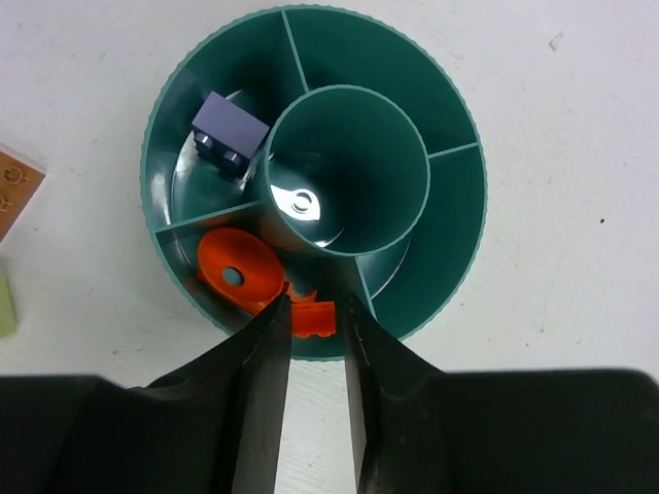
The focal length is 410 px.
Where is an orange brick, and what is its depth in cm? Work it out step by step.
Position in the image: (313, 319)
Endpoints: (313, 303), (314, 335)
Span in the image = sqrt((314 - 313)**2 + (335 - 303)**2) = 32 px
True span ~ 1.1 cm
Distance = focal length * true span / span in the image = 410 * 1.1 / 32 = 14.1 cm
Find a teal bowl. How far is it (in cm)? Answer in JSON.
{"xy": [361, 58], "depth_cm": 19.3}
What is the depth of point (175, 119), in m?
0.176
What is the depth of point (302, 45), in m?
0.185
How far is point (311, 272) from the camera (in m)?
0.222
